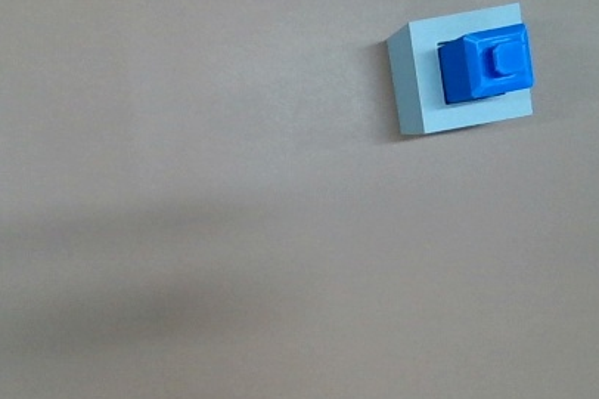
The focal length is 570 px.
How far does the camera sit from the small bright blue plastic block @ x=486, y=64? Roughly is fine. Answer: About 42 cm
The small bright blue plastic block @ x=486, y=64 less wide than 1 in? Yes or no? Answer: No
